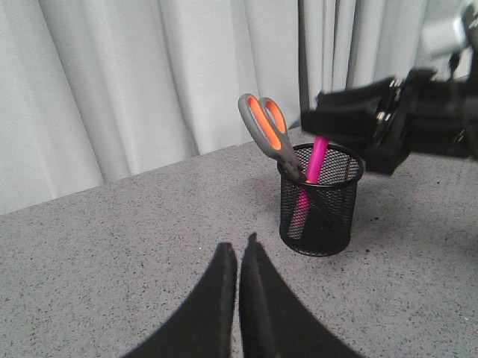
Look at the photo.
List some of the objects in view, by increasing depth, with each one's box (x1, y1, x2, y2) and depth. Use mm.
- gray orange scissors: [238, 93, 306, 181], 376 mm
- black mesh pen holder: [278, 143, 364, 257], 379 mm
- white curtain: [0, 0, 446, 213], 498 mm

